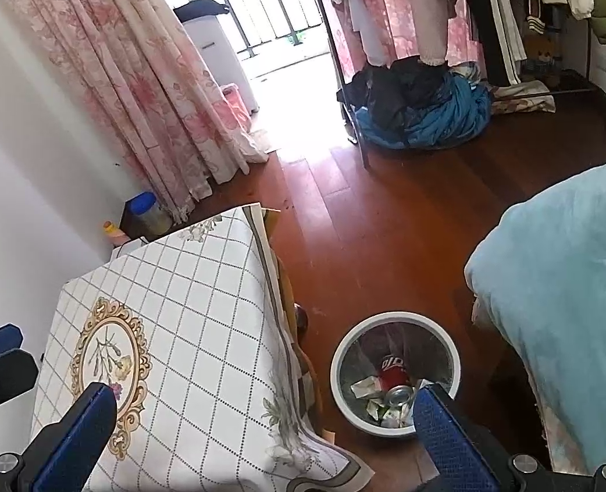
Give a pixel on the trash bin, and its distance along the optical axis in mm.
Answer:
(395, 374), 705 mm

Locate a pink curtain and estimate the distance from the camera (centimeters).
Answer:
[116,40], 102.8 centimeters

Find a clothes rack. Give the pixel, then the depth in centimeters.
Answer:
(322, 1), 111.5 centimeters

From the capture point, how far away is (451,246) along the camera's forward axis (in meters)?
1.061

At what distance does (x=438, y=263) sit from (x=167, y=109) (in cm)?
117.4

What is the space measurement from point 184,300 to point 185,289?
2.8 cm

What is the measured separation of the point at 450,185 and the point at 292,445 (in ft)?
3.524

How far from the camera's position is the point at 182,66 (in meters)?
1.230

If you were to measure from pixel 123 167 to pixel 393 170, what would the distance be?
126.3cm

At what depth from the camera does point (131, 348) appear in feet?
1.957

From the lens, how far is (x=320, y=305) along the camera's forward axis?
106.8 centimetres

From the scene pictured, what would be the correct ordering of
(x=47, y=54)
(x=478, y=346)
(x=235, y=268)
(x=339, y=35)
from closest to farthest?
1. (x=235, y=268)
2. (x=478, y=346)
3. (x=47, y=54)
4. (x=339, y=35)

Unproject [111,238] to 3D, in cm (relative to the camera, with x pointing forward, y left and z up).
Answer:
(137.2, 80.9, 4.8)

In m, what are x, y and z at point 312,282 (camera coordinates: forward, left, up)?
(1.132, -0.029, -0.116)

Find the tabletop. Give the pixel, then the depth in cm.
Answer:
(186, 331), 58.7 cm

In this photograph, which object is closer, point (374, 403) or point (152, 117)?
point (374, 403)

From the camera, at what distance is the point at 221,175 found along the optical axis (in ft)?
5.336

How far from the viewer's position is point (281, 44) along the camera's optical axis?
2593mm

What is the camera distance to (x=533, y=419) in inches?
26.03

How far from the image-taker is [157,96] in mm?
1271

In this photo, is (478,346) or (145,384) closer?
(145,384)
